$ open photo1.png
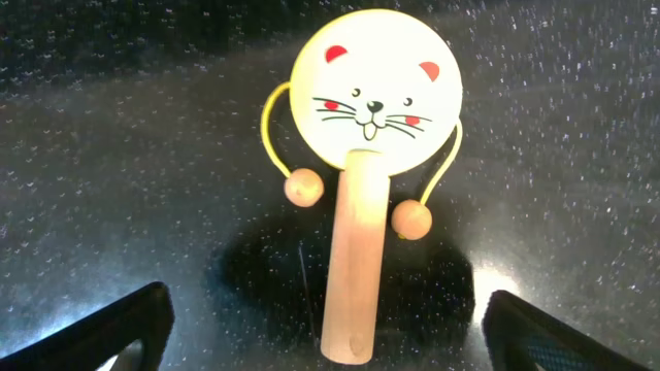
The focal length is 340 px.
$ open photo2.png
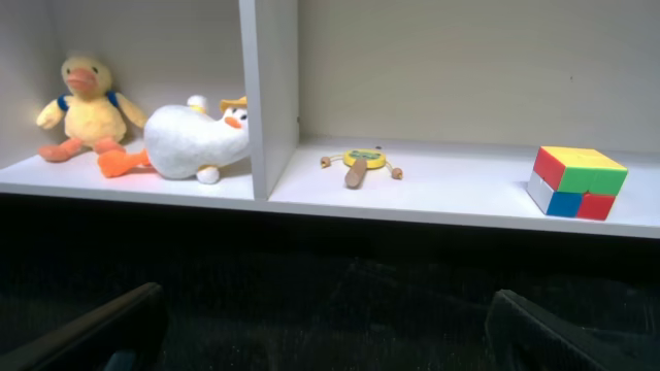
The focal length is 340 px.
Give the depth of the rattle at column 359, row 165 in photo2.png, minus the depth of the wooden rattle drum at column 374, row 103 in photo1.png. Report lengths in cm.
27.9 centimetres.
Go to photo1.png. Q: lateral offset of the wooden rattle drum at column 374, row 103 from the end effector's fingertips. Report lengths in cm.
Right 1.3 centimetres.
